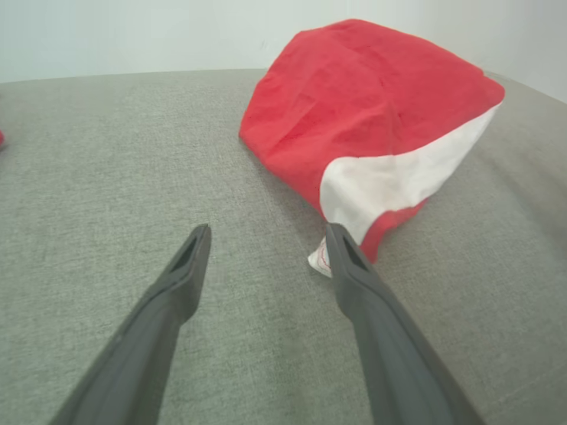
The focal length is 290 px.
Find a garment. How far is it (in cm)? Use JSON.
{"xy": [359, 100], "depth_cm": 19.3}
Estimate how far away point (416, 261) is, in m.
0.176
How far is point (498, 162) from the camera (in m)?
0.251
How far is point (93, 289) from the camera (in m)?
0.149
